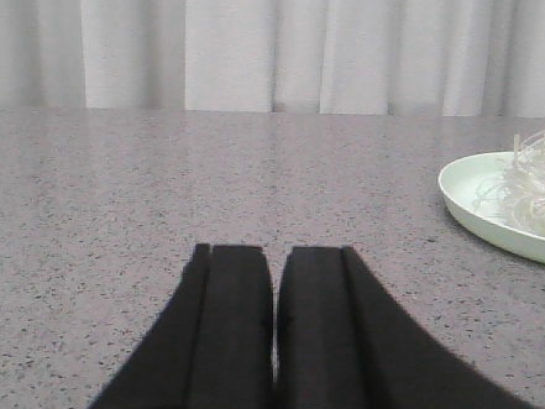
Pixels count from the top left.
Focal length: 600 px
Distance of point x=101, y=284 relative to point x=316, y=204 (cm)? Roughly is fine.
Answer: It's about 17 centimeters.
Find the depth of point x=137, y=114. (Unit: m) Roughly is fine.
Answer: About 0.70 meters from the camera.
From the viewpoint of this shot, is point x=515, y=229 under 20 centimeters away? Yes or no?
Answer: no
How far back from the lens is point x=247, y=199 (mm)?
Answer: Roughly 455 millimeters.
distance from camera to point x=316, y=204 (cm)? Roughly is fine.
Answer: 45 centimeters, roughly.
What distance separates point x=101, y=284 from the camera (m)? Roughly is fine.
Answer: Somewhere near 0.34 meters.
